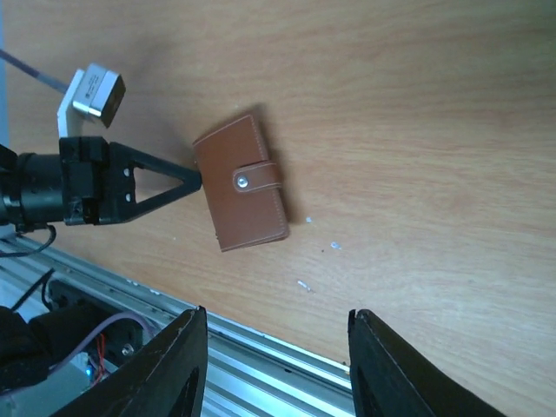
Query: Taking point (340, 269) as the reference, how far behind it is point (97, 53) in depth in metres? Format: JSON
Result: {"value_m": 0.129}
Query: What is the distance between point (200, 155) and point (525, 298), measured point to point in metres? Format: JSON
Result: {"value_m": 0.260}
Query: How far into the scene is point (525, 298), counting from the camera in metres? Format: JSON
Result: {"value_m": 0.204}
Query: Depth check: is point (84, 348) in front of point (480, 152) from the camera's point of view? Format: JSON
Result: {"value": false}
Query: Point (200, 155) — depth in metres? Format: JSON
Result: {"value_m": 0.305}
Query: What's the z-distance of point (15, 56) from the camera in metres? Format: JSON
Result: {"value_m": 0.498}
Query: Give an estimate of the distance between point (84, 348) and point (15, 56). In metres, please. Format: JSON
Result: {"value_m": 0.431}
